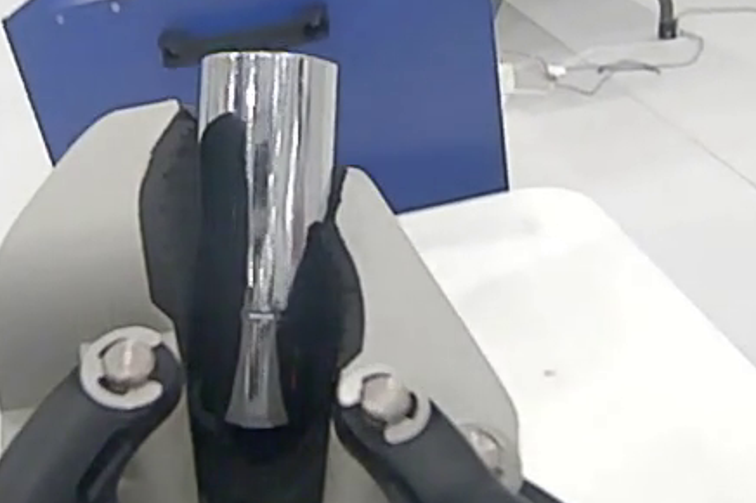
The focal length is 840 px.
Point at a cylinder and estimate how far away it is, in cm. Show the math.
Location: (281, 99)
Edges: (257, 426), (269, 51)
Span in pixels = √((269 - 257)² + (426 - 51)²) = 375 px
Actual span ≈ 5.0 cm
Distance = focal length × actual span / span in pixels = 840 × 5.0 / 375 = 11.2 cm
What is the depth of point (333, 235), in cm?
11.0
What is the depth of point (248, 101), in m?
0.11
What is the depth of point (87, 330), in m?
0.09
